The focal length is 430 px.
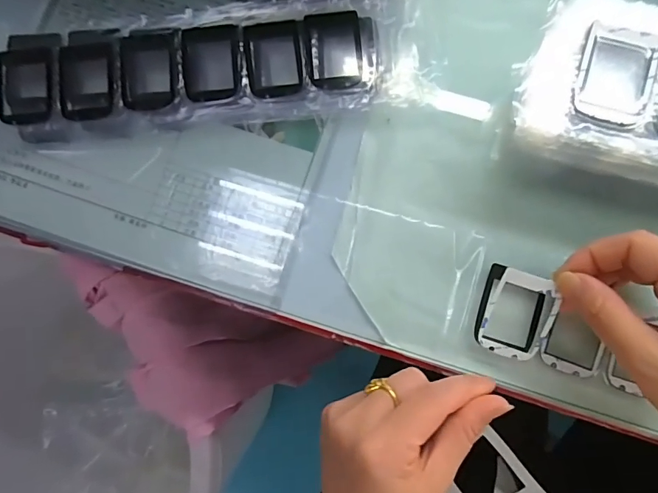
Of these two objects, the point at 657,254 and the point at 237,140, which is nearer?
the point at 657,254

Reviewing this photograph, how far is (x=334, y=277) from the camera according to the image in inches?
10.95

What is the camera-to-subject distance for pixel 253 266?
284 mm

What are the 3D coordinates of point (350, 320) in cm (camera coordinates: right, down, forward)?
(1.4, 4.7, 27.4)

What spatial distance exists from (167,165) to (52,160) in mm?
78

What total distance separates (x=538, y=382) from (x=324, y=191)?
17.8 cm

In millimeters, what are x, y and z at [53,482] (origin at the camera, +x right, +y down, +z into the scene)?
(-461, 398, 760)

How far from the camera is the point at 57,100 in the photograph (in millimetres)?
305

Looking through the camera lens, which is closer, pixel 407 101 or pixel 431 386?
pixel 431 386

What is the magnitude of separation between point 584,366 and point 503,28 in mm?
217

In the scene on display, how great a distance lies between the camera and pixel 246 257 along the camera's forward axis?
11.23 inches

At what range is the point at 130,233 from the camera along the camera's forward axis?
29.3 cm

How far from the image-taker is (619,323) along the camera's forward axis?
0.636ft

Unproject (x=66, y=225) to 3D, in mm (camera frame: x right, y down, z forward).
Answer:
(-172, -13, 301)

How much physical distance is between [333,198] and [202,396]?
290 mm

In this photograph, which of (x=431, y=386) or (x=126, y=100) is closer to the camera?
(x=431, y=386)

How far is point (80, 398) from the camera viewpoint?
2.641 ft

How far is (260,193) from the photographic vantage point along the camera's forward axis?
0.288m

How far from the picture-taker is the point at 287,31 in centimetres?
29.4

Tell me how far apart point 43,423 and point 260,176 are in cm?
76.2

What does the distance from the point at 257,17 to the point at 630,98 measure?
0.231 metres
